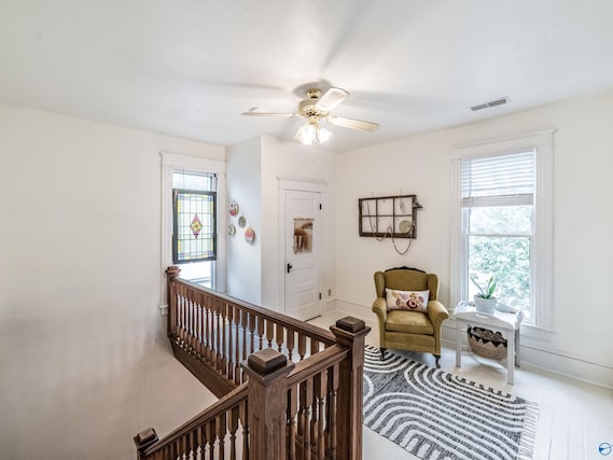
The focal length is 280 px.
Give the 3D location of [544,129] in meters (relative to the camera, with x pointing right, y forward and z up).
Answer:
(2.42, 2.88, 1.02)

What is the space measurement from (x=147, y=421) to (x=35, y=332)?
164cm

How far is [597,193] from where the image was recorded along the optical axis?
265cm

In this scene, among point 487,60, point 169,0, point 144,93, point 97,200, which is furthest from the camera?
point 97,200

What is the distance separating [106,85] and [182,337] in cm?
262

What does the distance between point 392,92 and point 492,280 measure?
2393 mm

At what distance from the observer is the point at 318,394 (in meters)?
1.35

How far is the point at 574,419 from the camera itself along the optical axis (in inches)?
88.3

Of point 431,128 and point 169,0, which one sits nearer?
point 169,0

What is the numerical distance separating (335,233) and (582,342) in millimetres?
3182

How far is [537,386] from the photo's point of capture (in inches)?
105

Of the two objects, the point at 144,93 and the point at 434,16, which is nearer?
the point at 434,16

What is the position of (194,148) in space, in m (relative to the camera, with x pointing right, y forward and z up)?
(-1.58, 3.91, 1.15)

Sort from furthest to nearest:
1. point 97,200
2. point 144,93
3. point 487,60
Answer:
1. point 97,200
2. point 144,93
3. point 487,60

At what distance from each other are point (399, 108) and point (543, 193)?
1728mm

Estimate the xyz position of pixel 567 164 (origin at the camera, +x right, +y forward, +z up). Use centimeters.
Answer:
(257, 279, 65)

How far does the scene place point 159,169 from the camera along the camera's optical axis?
3569 mm

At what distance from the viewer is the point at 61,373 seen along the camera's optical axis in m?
2.86

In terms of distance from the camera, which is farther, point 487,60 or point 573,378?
point 573,378

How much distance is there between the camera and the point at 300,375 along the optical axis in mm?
1219

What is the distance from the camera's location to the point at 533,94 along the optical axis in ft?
8.54

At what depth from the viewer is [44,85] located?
2278 mm

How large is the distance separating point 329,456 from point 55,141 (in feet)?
12.1
